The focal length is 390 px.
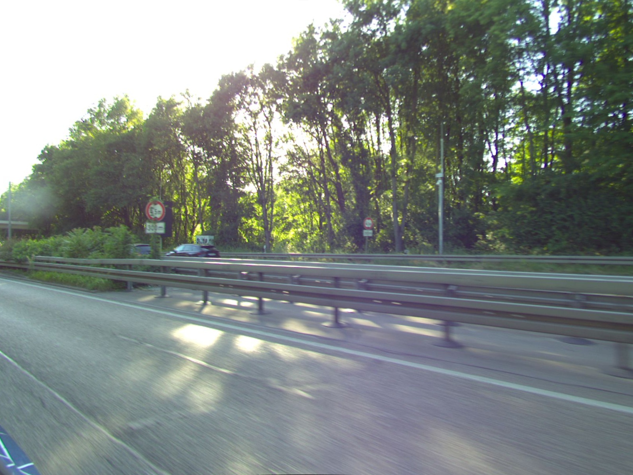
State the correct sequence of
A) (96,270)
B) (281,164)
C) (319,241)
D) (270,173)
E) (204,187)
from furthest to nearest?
(270,173)
(204,187)
(281,164)
(319,241)
(96,270)

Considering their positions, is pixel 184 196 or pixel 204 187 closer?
pixel 204 187

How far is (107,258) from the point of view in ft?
47.3

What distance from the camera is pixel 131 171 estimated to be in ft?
136

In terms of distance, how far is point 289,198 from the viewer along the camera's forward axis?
41.9 meters

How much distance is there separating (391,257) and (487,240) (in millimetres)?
6481

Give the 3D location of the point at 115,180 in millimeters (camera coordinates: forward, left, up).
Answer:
(43688, 22577, 6195)

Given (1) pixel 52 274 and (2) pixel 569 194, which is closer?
(1) pixel 52 274

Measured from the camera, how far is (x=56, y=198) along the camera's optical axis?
4853cm

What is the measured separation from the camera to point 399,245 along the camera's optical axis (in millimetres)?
27947

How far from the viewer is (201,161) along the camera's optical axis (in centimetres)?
4292

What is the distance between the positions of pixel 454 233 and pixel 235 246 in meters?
21.0

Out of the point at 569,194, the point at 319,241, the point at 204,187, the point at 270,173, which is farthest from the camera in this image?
the point at 270,173

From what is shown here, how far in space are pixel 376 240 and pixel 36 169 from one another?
190ft

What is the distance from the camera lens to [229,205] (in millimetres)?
40666

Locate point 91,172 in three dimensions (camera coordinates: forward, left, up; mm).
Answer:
(50528, 29229, 8204)

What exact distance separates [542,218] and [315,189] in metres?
21.8

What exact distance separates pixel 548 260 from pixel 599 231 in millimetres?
3482

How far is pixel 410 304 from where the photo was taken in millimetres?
9962

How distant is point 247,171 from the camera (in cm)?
4313

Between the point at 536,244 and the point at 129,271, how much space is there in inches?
761

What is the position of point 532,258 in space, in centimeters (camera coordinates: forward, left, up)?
(1836, -986, -94)

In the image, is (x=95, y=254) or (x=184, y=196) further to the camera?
(x=184, y=196)
